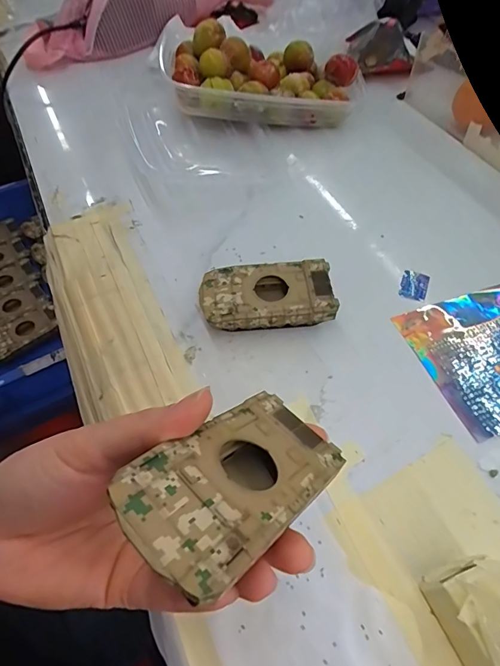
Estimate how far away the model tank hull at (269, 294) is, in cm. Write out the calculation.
Opposite edges: (198, 302), (333, 291)
True size ~ 10.3 cm
Size in pixels = sqrt((333 - 198)**2 + (302 - 291)**2) = 135 px
Focal length ~ 430 px
Distance = focal length * true size / size in pixels = 430 * 10.3 / 135 = 32.8 cm
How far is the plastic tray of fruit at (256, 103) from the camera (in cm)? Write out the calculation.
Opposite edges: (156, 49), (352, 110)
True size ~ 22.0 cm
Size in pixels = sqrt((352 - 156)**2 + (110 - 49)**2) = 205 px
Distance = focal length * true size / size in pixels = 430 * 22.0 / 205 = 46.1 cm
